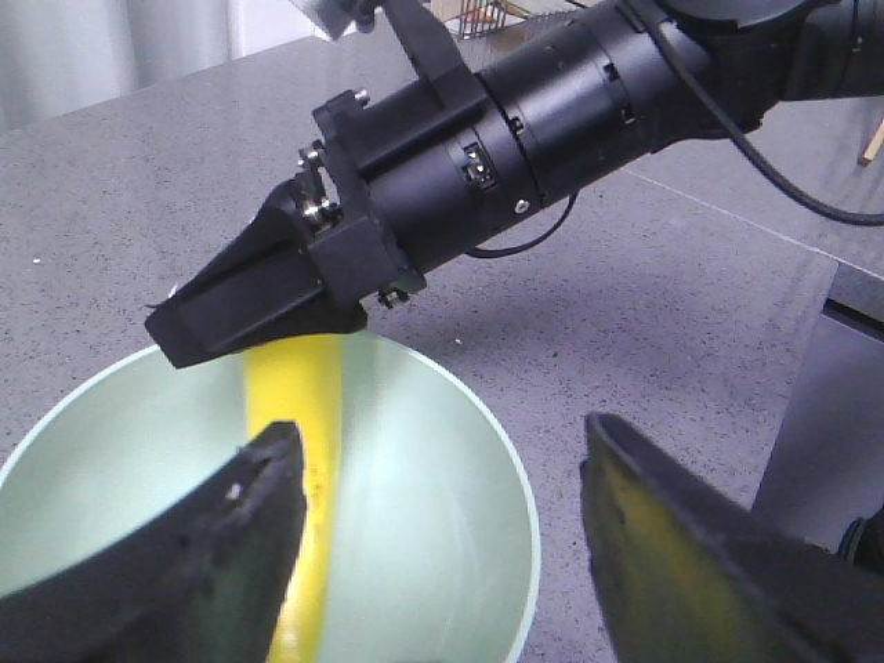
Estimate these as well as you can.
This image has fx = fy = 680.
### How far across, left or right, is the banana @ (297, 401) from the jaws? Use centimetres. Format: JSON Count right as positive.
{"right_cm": -5.9}

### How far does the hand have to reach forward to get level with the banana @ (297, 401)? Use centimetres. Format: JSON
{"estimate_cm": 16.0}

